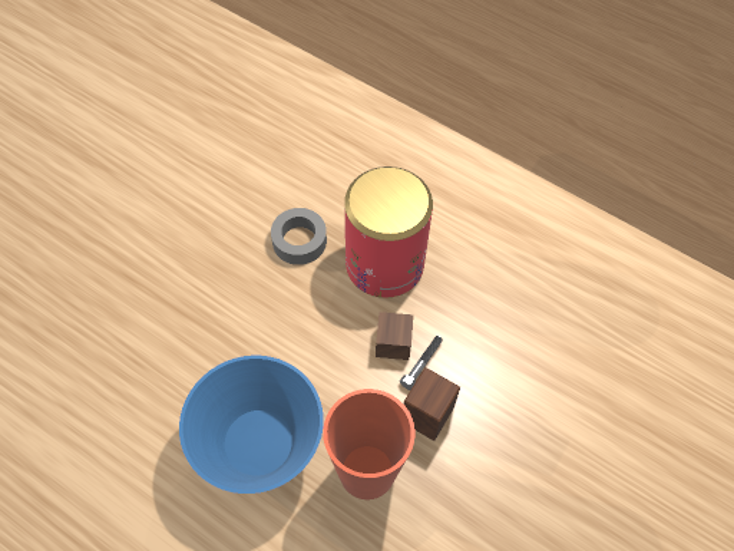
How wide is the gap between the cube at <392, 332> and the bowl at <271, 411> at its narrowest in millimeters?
around 76 millimeters

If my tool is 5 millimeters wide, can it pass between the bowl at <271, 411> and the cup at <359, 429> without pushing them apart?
yes

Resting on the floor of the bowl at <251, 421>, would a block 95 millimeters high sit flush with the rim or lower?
no

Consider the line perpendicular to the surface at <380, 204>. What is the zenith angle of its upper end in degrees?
around 0°

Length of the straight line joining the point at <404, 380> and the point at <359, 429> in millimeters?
around 71 millimeters

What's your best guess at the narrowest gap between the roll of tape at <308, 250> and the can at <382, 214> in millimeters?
around 23 millimeters

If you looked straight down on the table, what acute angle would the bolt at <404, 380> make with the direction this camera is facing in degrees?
around 33°

